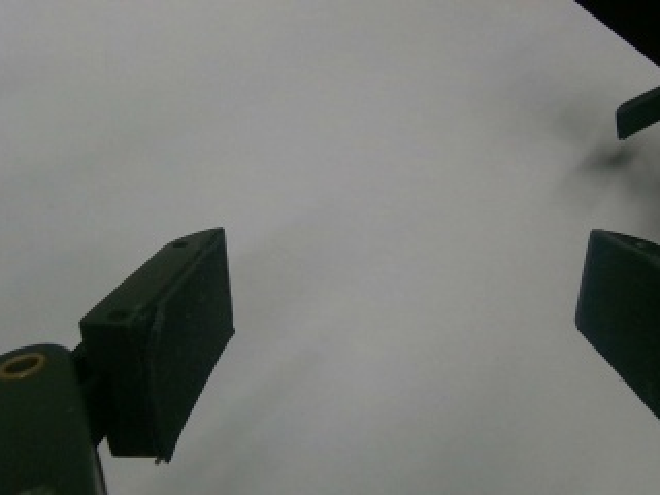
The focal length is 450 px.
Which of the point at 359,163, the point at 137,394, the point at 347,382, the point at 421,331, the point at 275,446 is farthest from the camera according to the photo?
the point at 359,163

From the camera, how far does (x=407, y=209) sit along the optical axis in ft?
0.813

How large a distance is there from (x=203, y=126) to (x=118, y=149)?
0.043m

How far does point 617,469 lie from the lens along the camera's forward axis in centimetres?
20.5

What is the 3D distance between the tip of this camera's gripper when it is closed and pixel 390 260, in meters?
0.115

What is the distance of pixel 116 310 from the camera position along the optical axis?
71 mm

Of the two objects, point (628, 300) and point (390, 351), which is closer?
point (628, 300)

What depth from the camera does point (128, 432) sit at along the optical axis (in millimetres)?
72

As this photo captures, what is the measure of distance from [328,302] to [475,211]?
116mm

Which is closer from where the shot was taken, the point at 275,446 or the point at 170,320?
the point at 170,320

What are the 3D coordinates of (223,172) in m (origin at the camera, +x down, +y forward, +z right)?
(-0.037, 0.224, -0.052)

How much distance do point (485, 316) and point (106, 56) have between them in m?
0.239

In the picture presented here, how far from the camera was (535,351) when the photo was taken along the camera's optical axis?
225 millimetres

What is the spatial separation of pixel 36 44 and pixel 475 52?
296 millimetres

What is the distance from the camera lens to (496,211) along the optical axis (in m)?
0.269

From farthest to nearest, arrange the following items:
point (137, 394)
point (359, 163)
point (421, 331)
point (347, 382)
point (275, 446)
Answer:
1. point (359, 163)
2. point (421, 331)
3. point (347, 382)
4. point (275, 446)
5. point (137, 394)

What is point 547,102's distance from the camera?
35.0cm

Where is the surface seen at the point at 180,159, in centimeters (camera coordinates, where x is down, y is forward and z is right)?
(-4.2, 22.0, -7.2)

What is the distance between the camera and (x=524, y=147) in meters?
0.311

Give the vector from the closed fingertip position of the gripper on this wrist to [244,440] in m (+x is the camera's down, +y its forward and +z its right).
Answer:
(0.064, 0.054, -0.049)

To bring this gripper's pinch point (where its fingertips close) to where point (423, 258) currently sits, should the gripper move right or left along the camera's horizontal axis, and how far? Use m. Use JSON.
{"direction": "right", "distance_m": 0.032}

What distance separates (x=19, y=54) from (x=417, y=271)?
0.727ft

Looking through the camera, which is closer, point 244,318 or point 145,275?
point 145,275

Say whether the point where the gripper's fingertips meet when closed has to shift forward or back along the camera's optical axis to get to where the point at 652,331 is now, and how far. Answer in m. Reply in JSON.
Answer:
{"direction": "back", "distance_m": 0.034}

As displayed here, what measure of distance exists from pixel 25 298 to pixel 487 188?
24.4 cm

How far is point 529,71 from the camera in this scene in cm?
36.5

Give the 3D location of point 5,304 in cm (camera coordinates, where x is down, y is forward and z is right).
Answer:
(2.0, 16.6, -11.6)
